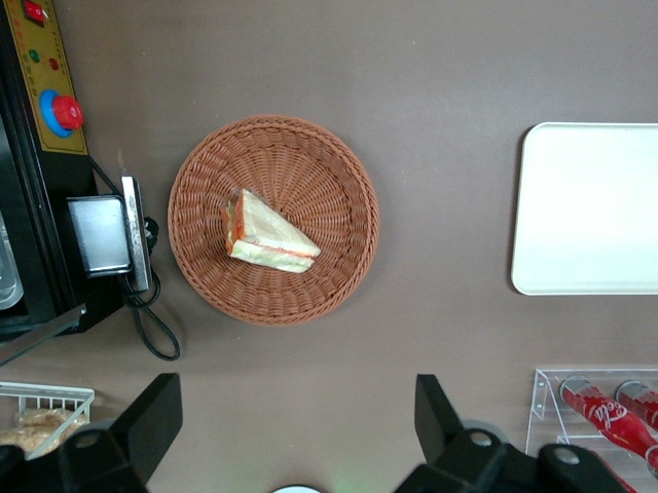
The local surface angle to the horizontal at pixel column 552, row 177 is 0°.
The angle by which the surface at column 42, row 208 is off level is 54°.
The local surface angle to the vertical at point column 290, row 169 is 87°.
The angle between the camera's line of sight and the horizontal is 80°.
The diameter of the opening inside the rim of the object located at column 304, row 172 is 11 in.
